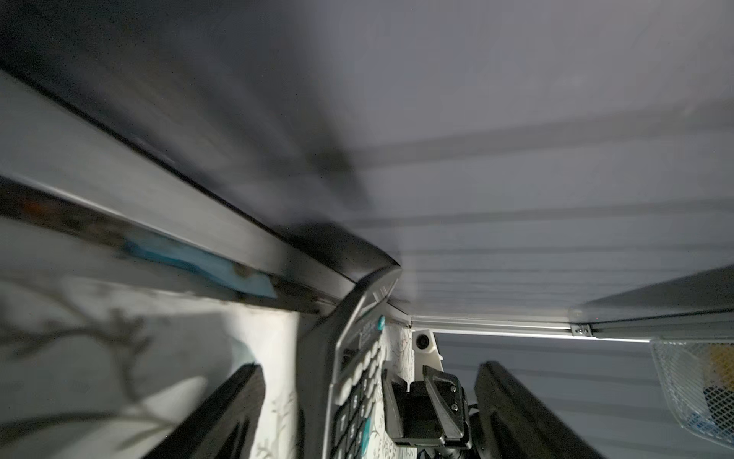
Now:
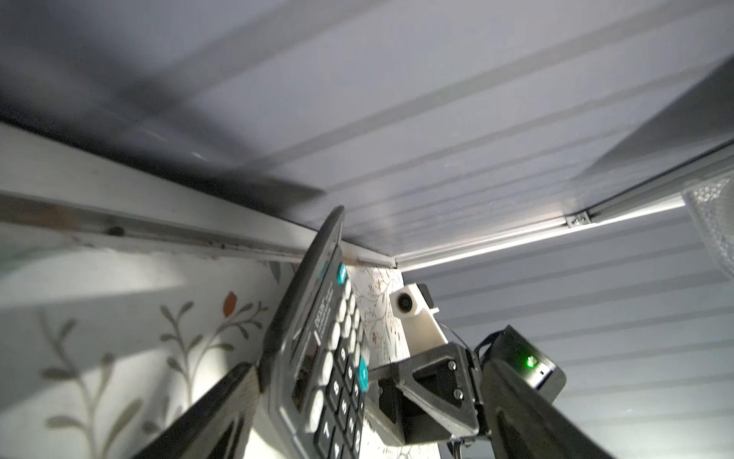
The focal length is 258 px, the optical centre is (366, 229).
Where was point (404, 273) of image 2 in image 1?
[417, 332]
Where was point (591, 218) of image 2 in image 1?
[592, 332]
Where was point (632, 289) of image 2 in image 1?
[624, 409]
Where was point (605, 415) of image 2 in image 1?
out of view
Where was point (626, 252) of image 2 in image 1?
[622, 373]
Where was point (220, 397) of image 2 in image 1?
on the gripper
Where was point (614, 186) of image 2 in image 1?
[610, 315]
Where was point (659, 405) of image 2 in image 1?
out of view
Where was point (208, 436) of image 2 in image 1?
on the gripper
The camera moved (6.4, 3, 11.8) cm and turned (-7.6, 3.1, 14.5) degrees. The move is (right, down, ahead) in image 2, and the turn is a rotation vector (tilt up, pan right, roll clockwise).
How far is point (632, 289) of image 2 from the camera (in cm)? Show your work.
In image 1: (624, 409)
Lens distortion: small, but non-square pixels can throw off triangulation
Depth ≈ 56.6 cm
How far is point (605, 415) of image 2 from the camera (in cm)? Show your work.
In image 1: out of view, so can't triangulate
Depth ≈ 54.6 cm
